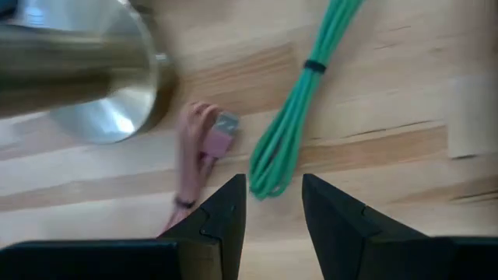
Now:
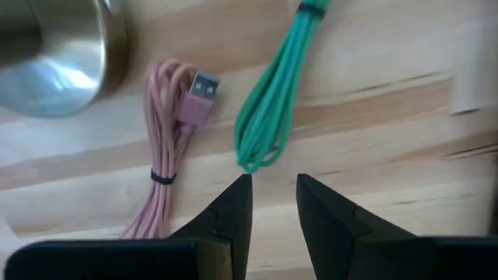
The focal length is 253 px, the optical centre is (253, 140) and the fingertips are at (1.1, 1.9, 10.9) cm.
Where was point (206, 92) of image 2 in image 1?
[228, 128]
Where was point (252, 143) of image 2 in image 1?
[263, 174]
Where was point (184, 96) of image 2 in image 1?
[209, 131]
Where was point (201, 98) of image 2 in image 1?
[223, 133]
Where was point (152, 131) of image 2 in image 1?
[179, 160]
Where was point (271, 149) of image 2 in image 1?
[279, 182]
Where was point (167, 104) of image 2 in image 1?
[194, 137]
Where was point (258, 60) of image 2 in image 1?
[273, 105]
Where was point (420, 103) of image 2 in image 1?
[418, 147]
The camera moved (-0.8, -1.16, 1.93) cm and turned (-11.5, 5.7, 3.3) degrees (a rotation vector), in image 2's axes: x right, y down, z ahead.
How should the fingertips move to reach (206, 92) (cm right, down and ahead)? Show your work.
Same point in image 1: (228, 128)
Lens distortion: small
Corrected for the turn = (228, 128) rotated by (11.5, -5.7, -3.3) degrees = (199, 78)
Disparity in y = 78 − 92 = -14 px
Pixels from centre = 78 − 140 = -62 px
Depth = (focal length × move down − pixels from centre × move ahead) / disparity = (253 × (-1.16) − (-62) × 1.93) / (-14) = (-293.48 − (-119.66)) / (-14) = -173.82 / (-14) = 12.4 cm
Right of the camera = (x − centre x) × depth / focal length = (206 − 253) × 12.4 / 253 = -2.3 cm
Down from the camera = (y − centre y) × depth / focal length = (92 − 140) × 12.4 / 253 = -2.4 cm
From the fingertips = (right, down, depth) − fingertips = (-2.3, -2.4, 12.4) − (1.1, 1.9, 10.9) = (-3.4, -4.3, 1.5) cm
Between the fingers? no
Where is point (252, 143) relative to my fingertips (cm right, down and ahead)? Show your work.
Same point in image 1: (263, 174)
Lens distortion: small
Corrected for the turn = (263, 174) rotated by (11.5, -5.7, -3.3) degrees = (238, 123)
Disparity in y = 123 − 143 = -20 px
Pixels from centre = 123 − 140 = -17 px
Depth = (focal length × move down − pixels from centre × move ahead) / disparity = (253 × (-1.16) − (-17) × 1.93) / (-20) = (-293.48 − (-32.81)) / (-20) = -260.67 / (-20) = 13.0 cm
Right of the camera = (x − centre x) × depth / focal length = (252 − 253) × 13.0 / 253 = -0.1 cm
Down from the camera = (y − centre y) × depth / focal length = (143 − 140) × 13.0 / 253 = 0.2 cm
From the fingertips = (right, down, depth) − fingertips = (-0.1, 0.2, 13.0) − (1.1, 1.9, 10.9) = (-1.2, -1.7, 2.1) cm
Between the fingers? no
